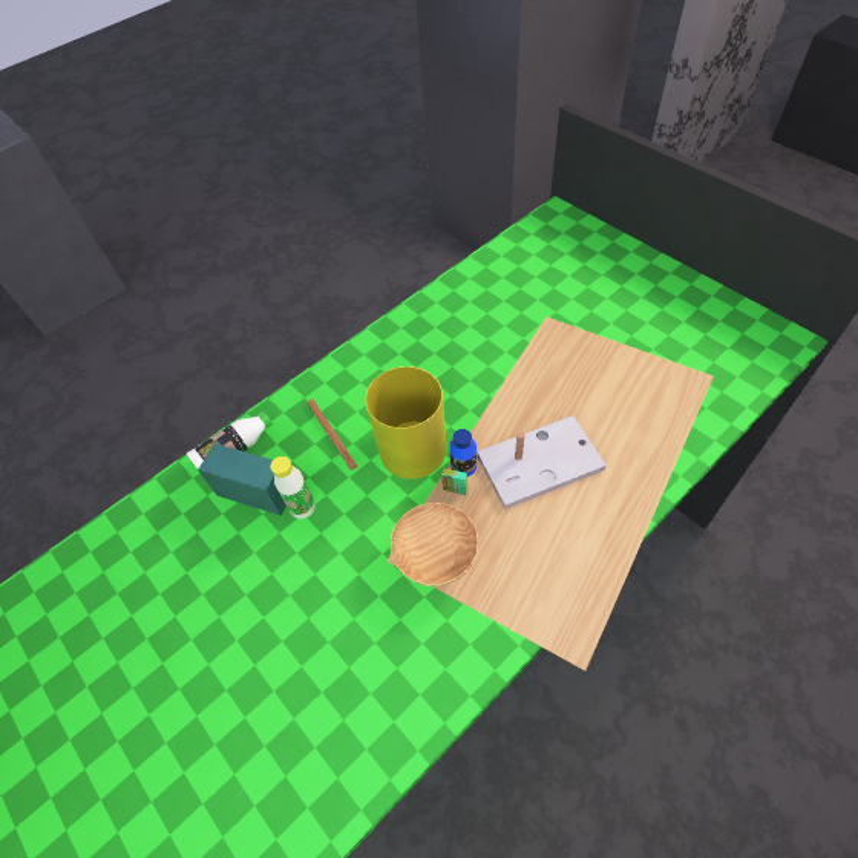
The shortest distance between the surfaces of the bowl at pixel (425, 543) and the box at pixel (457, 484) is 0.053 m.
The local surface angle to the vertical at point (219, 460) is 90 degrees.
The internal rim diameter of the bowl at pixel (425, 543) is 0.129 m.
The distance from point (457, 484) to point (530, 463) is 0.132 m.
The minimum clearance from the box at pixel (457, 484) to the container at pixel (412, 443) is 0.031 m.
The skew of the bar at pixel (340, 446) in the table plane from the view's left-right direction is 58 degrees.
